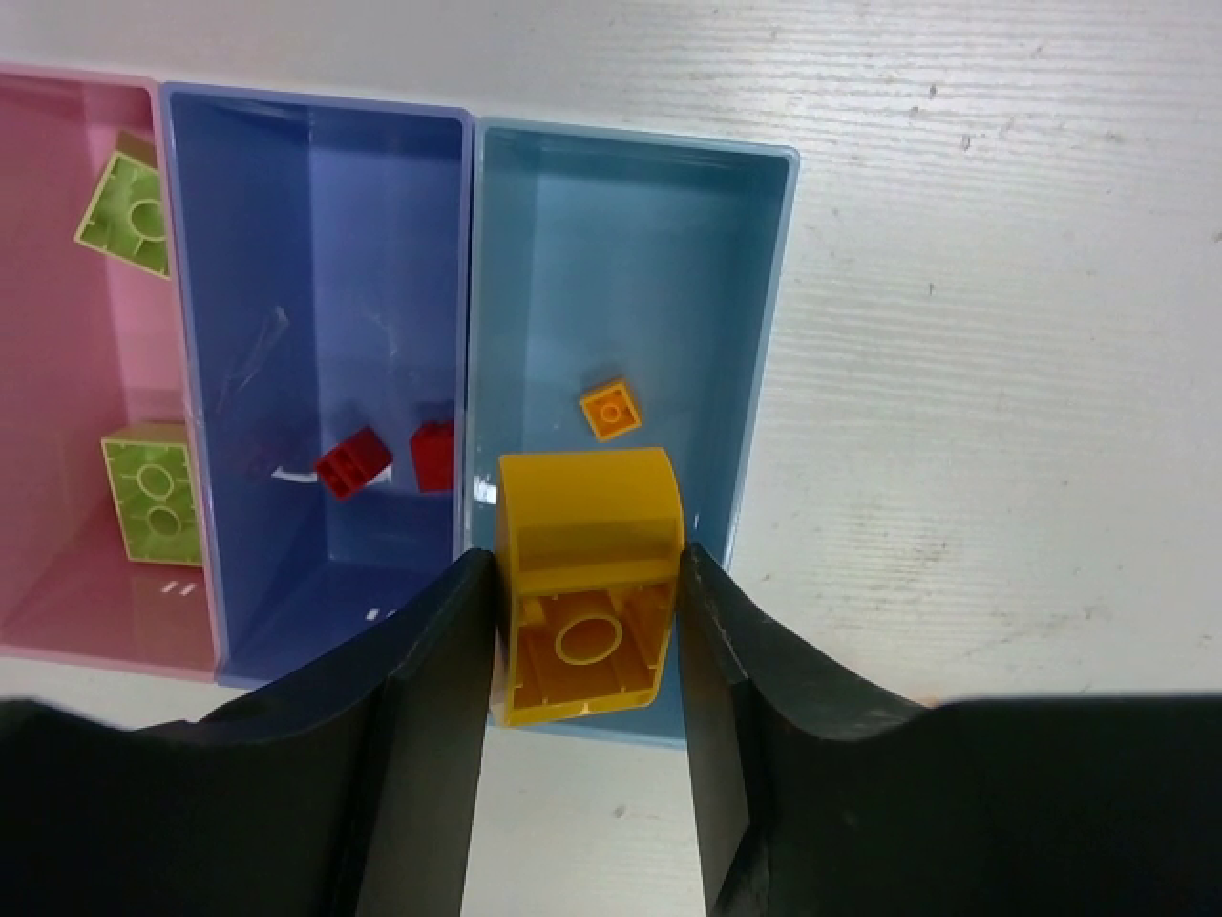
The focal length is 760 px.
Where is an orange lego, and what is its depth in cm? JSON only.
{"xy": [587, 520], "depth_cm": 13.2}
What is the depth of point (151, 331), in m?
0.266
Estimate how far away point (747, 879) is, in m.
0.070
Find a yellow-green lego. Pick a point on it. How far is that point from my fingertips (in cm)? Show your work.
Where the fingertips would meet: pixel (588, 561), depth ≈ 14.9 cm
Yellow-green lego: pixel (146, 453), depth ≈ 25.9 cm
Ahead = object depth - fingertip depth = 25.9 - 14.9 = 11.0 cm
Right of the fingertips ≈ -15.7 cm
Down from the fingertips ≈ -2.3 cm
Total distance = sqrt(ahead^2 + right^2 + down^2) = sqrt(11.0^2 + (-15.7)^2 + (-2.3)^2) = 19.3 cm
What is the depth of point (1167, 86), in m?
0.221
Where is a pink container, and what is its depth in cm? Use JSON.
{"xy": [90, 325], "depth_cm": 25.5}
